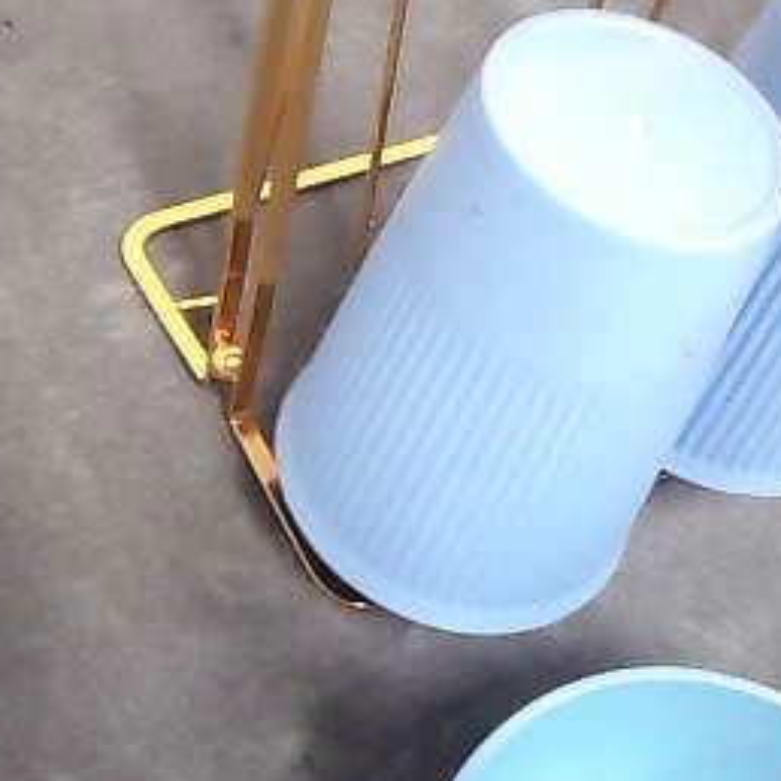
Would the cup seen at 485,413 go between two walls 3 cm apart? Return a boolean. False
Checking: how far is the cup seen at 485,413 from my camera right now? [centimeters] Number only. 25.1
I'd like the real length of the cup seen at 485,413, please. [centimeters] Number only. 12.8
